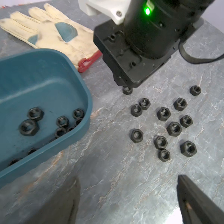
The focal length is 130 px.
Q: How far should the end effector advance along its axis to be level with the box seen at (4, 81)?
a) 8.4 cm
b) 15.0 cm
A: b) 15.0 cm
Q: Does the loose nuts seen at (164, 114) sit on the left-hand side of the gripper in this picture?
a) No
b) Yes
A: a) No
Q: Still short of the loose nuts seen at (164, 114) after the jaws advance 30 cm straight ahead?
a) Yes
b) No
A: b) No
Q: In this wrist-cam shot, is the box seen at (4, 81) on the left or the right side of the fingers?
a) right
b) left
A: b) left
